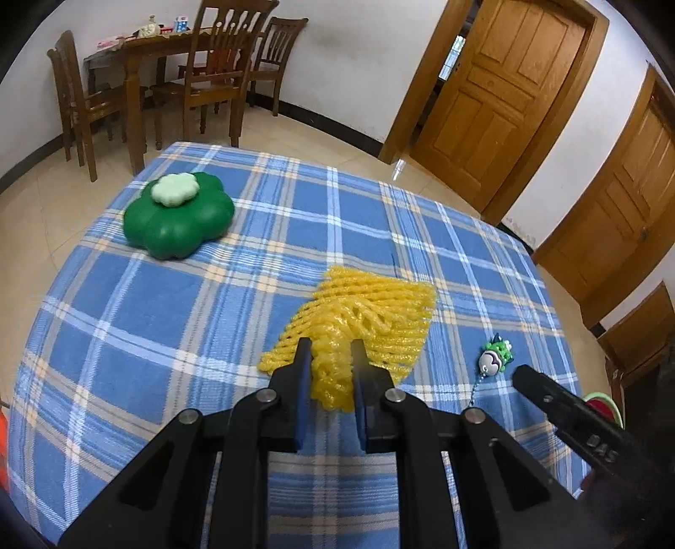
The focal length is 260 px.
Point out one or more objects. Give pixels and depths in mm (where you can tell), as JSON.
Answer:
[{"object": "green flower-shaped container", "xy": [179, 216], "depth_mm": 157}, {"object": "blue plaid tablecloth", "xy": [169, 296], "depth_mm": 146}, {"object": "keychain", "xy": [496, 355], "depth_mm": 170}, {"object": "yellow foam fruit net", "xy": [367, 313]}]

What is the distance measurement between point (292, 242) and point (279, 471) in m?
0.164

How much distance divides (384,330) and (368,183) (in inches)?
8.96

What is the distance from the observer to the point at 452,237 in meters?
0.286

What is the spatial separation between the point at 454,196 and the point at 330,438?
6.541ft

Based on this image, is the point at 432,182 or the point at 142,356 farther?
the point at 432,182

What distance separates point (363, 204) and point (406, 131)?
171.3 cm

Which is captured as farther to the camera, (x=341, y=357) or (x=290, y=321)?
(x=290, y=321)

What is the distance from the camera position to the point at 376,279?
14.8 centimetres

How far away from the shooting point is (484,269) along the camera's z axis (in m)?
0.266

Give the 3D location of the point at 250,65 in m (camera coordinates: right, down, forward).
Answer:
(-0.437, -1.112, 0.953)

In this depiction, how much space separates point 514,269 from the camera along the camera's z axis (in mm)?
294

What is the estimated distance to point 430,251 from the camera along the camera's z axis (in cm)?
25.3

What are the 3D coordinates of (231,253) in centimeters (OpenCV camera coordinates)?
(-7.7, -2.0, 18.3)

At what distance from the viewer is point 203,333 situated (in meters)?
0.140

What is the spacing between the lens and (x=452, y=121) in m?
1.561

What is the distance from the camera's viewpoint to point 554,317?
0.263 metres

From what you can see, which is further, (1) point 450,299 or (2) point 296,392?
(1) point 450,299
